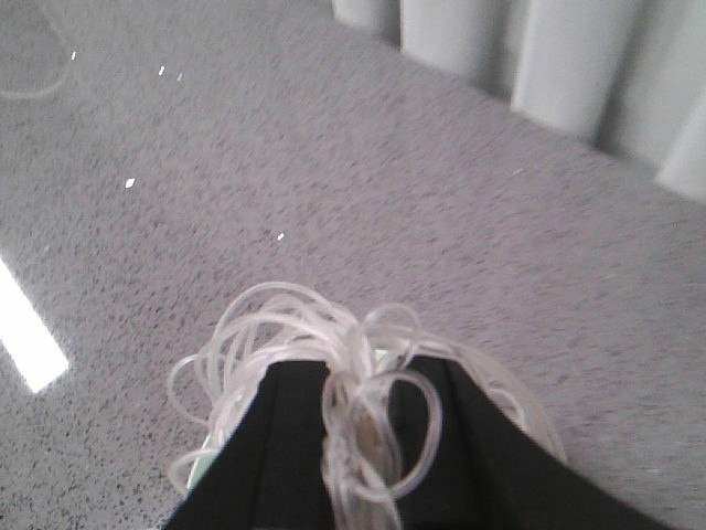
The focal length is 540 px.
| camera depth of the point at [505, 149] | 46.3 cm. |
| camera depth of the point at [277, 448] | 8.0 cm. |
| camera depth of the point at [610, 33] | 39.8 cm. |
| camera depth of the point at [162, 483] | 33.6 cm. |
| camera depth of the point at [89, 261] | 44.0 cm. |
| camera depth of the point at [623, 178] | 43.3 cm. |
